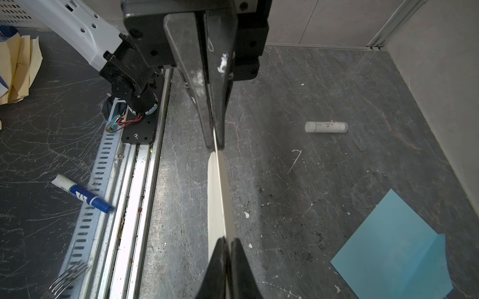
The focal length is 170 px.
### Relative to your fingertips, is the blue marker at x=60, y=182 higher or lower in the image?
Higher

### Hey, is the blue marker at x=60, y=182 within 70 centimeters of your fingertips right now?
Yes

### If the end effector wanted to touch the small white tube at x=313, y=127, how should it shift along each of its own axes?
20.9 centimeters right, 5.0 centimeters down, 32.2 centimeters forward

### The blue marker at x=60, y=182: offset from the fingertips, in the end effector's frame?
32.2 centimeters left, 11.1 centimeters down, 20.5 centimeters forward

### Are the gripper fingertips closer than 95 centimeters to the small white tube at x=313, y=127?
Yes

